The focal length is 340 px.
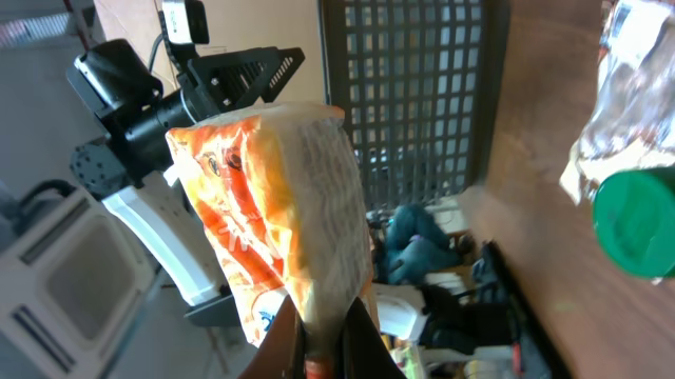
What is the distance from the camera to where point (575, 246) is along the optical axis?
37.0cm

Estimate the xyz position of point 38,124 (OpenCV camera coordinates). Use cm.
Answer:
(-307.5, -66.1, 351.9)

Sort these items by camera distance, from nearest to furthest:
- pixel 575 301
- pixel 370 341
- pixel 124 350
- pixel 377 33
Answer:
pixel 370 341 → pixel 575 301 → pixel 377 33 → pixel 124 350

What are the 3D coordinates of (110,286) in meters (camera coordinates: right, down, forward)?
(-2.462, 1.085, 3.723)

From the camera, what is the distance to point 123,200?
0.44 meters

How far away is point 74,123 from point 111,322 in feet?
7.50

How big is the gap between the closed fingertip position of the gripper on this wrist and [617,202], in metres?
0.21

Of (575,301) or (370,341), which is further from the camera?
(575,301)

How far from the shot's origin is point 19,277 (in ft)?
9.71

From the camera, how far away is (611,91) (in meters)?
0.27

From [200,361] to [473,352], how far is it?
16.046 ft

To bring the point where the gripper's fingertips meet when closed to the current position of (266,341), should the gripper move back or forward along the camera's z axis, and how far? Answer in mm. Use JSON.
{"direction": "back", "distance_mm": 29}

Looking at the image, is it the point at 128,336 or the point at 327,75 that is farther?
the point at 128,336

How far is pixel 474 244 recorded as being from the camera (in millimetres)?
661

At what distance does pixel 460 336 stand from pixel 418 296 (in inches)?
3.30

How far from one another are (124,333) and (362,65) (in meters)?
4.36

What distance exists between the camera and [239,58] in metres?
0.33

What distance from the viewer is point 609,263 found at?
1.062ft

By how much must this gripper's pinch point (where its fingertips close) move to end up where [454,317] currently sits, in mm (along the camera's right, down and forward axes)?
(184, 164, 428)

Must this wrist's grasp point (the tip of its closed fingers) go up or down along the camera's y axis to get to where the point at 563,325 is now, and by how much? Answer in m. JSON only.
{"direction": "down", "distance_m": 0.126}

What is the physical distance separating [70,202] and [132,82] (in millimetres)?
4053

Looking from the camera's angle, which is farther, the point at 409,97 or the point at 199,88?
the point at 409,97

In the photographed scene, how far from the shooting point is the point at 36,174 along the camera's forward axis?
134.21 inches

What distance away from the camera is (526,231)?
466mm

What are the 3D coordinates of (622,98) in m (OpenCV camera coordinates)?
(0.225, -0.070, 0.265)

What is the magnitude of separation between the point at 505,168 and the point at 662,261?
0.35 m

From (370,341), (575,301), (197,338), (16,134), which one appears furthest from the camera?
(197,338)
